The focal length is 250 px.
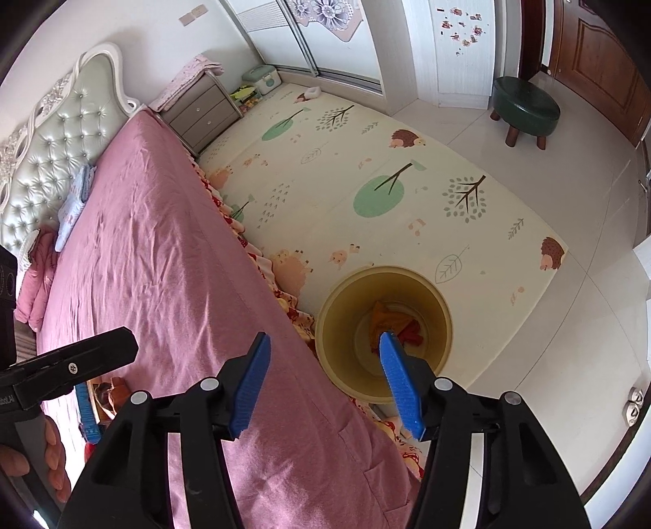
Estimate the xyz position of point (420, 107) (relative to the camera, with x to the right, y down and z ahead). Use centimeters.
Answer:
(49.0, -84.1, 99.3)

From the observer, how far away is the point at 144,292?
383mm

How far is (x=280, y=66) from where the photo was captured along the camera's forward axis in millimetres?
1313

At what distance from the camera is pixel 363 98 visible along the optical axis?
1.048 meters

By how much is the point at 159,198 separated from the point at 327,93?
1245 mm

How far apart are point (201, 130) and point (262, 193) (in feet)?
2.661

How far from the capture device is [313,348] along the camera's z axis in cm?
57.8

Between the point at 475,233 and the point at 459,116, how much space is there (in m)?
0.675

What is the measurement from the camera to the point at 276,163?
1.116 m

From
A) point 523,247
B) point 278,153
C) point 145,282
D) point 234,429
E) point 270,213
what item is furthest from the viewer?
point 278,153

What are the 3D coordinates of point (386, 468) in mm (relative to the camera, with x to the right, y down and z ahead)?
(96, 299, 287)

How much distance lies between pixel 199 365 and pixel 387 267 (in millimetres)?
398

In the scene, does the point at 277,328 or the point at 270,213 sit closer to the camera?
the point at 277,328

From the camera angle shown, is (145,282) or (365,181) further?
(365,181)

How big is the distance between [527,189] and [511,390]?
758 mm

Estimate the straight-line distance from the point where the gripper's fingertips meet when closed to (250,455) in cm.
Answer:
22.2

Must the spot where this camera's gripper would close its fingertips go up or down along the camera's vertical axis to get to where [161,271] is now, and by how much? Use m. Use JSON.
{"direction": "up", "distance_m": 0.041}

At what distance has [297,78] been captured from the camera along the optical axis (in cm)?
129.2

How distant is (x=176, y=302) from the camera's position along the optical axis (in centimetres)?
34.7

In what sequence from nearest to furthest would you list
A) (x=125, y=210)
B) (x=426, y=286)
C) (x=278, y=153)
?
(x=426, y=286) → (x=125, y=210) → (x=278, y=153)

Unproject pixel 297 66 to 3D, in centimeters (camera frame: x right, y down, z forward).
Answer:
(-17.5, -134.3, 120.6)

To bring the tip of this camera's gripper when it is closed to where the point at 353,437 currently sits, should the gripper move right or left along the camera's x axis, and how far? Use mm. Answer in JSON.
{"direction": "right", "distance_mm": 44}

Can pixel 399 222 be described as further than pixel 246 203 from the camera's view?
No

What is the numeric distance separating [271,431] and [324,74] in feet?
5.349

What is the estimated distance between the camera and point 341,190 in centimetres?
94.9

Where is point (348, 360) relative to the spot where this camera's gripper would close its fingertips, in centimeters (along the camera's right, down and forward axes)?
(6.3, 19.7, 51.1)

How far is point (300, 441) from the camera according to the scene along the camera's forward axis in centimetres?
24.3
